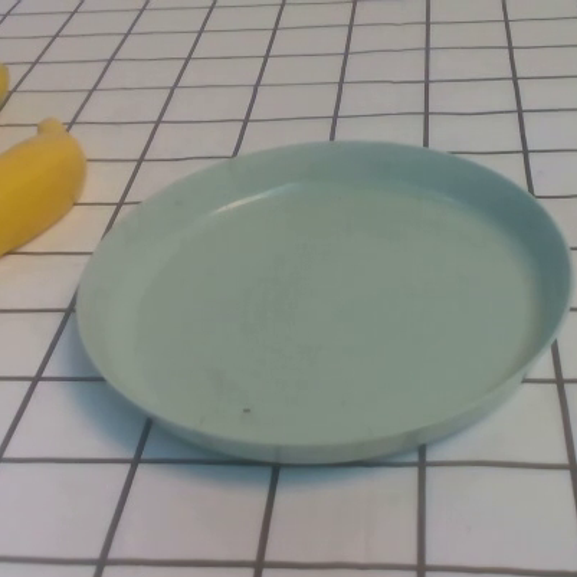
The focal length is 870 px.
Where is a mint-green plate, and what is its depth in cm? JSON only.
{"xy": [311, 302], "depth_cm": 36.8}
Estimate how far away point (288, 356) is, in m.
0.345
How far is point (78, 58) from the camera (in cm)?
58.6
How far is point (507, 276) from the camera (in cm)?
37.2
